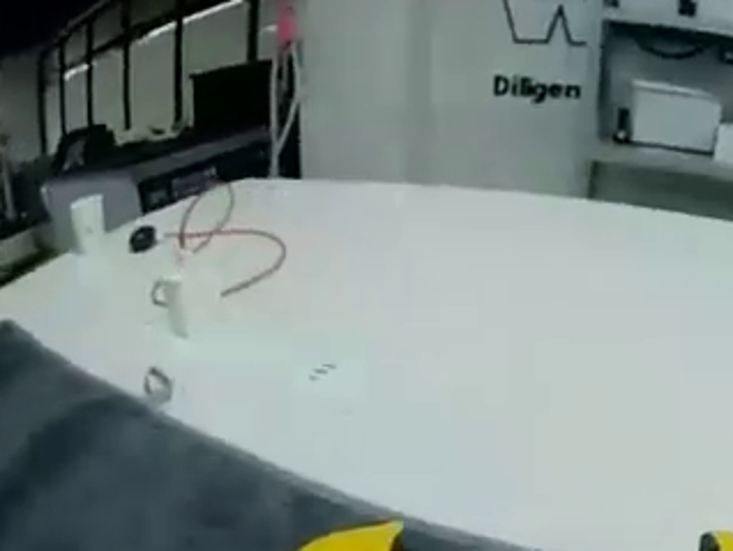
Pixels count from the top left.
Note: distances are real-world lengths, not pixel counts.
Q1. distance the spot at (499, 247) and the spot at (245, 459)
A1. 1.3 feet

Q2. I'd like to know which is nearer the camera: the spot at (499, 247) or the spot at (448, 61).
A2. the spot at (499, 247)

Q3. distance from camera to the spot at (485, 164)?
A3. 8.1 feet

